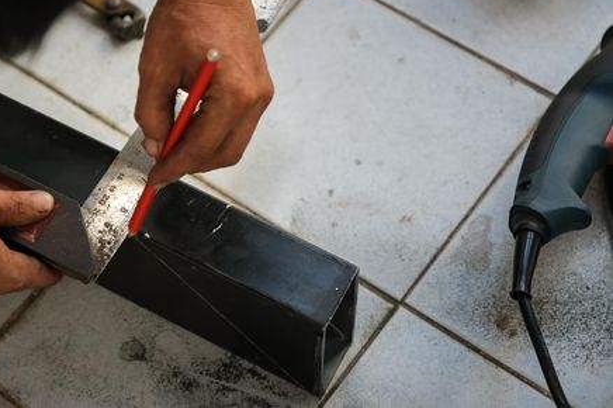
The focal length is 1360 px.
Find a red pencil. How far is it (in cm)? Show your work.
Location: (176, 134)
Edge pixels: (130, 235), (215, 49)
Span in pixels = √((215 - 130)² + (235 - 49)²) = 205 px
Actual span ≈ 15.0 cm
Distance from the camera = focal length × actual span / span in pixels = 1360 × 15.0 / 205 = 99.5 cm
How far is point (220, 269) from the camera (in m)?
1.084
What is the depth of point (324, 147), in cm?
130.4
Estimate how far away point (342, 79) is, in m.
1.342
